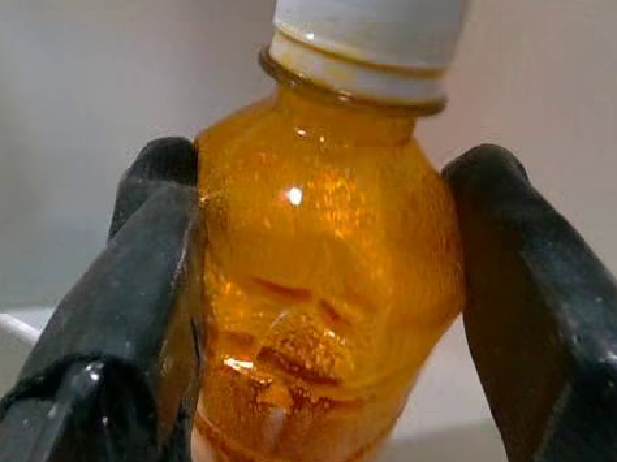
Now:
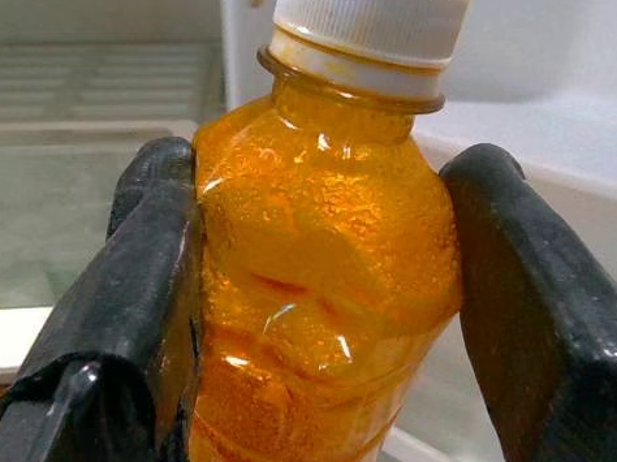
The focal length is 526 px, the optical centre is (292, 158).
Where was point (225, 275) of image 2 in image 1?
moved
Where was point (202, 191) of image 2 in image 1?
moved
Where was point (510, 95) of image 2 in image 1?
hidden
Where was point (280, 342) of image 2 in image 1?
moved
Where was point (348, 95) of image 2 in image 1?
moved
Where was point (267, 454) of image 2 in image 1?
moved
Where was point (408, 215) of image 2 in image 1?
moved
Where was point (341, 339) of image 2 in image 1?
moved
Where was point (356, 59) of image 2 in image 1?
moved
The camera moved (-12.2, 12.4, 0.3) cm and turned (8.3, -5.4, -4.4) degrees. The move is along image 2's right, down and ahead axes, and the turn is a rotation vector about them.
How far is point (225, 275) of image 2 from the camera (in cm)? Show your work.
In image 1: it moved, so can't triangulate
Depth: about 8.0 cm
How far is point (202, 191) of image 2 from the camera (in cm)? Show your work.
In image 1: it moved, so can't triangulate
Depth: about 8.1 cm
